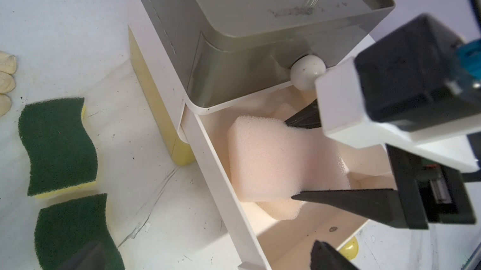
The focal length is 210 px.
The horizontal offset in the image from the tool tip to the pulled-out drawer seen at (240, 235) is 2.6 cm to the right.
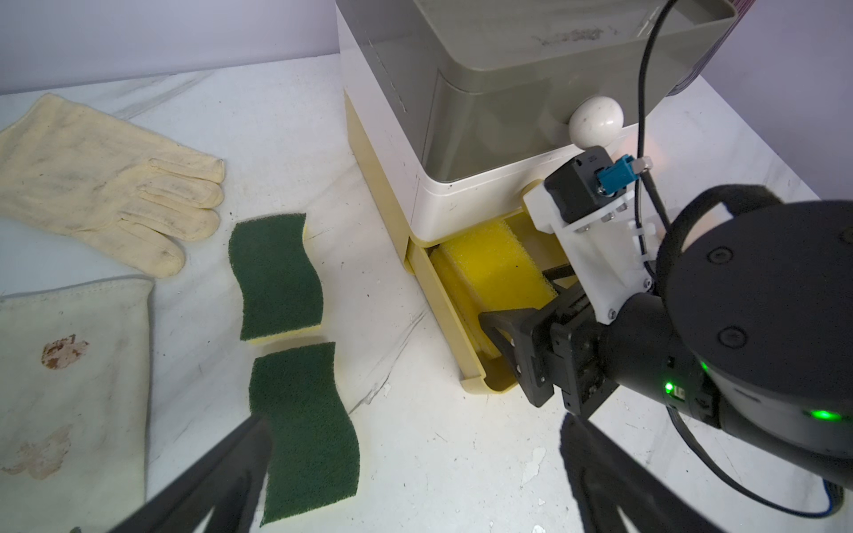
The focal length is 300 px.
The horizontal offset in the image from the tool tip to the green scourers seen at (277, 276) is 13.1 cm to the left.
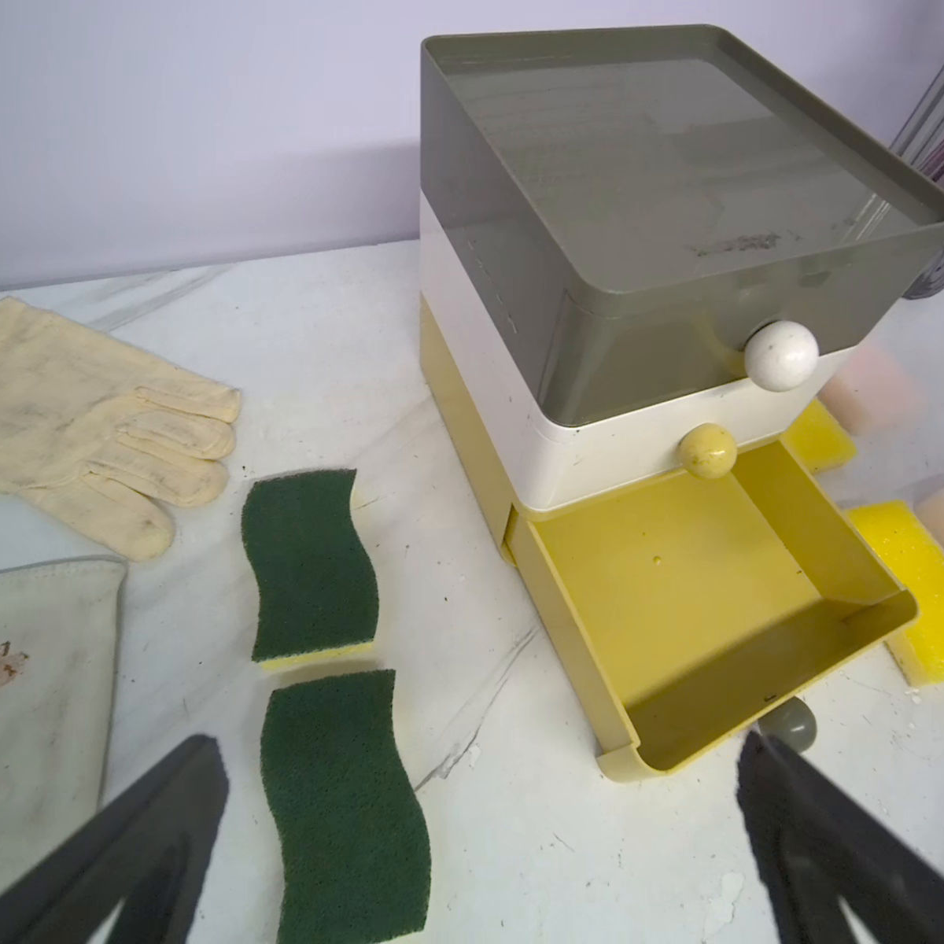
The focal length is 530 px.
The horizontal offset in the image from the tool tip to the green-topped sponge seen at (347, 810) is 6.9 cm to the left.
